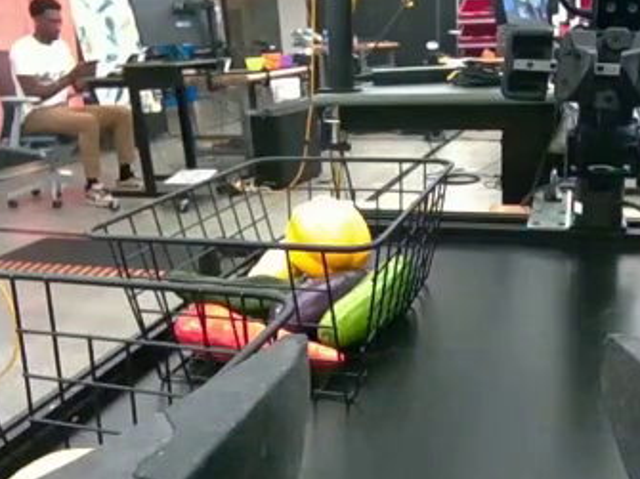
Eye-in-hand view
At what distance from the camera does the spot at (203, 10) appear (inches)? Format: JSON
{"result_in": 165.0}
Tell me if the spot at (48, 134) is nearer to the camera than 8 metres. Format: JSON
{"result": true}
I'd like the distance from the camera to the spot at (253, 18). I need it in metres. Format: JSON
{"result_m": 5.607}
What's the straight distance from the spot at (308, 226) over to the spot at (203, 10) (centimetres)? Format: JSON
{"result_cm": 398.0}
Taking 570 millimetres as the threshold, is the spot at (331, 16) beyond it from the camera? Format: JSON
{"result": true}
